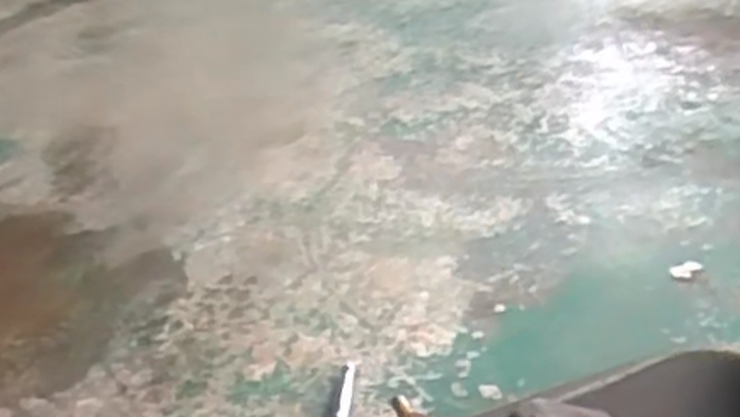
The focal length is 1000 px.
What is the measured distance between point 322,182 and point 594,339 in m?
0.43

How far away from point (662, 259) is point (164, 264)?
1.638ft

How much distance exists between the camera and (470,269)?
975mm

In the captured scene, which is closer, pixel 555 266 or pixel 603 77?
pixel 555 266

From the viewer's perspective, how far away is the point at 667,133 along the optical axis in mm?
1207

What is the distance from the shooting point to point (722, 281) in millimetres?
906

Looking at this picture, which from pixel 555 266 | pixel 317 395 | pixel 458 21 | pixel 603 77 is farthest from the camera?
pixel 458 21

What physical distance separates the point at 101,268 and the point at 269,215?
18.9cm

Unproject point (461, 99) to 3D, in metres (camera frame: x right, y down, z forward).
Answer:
(0.128, -0.151, 1.384)

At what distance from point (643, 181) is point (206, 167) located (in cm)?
53.7

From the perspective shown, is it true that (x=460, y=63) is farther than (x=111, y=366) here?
Yes

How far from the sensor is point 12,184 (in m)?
1.28

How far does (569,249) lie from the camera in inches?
38.82

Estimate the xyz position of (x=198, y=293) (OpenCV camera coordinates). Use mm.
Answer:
(-166, 82, 974)

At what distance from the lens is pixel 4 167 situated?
132.3cm

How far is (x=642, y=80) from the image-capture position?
136.4 cm

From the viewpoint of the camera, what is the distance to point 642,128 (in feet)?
4.02

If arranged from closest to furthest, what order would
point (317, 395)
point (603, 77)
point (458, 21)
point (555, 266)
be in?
1. point (317, 395)
2. point (555, 266)
3. point (603, 77)
4. point (458, 21)

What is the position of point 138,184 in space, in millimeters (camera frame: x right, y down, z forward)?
(-284, -29, 1240)

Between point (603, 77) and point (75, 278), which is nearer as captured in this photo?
point (75, 278)

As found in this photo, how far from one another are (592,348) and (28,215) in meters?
0.69

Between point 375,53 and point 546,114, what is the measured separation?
38.9 centimetres

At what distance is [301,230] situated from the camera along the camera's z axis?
1074 mm
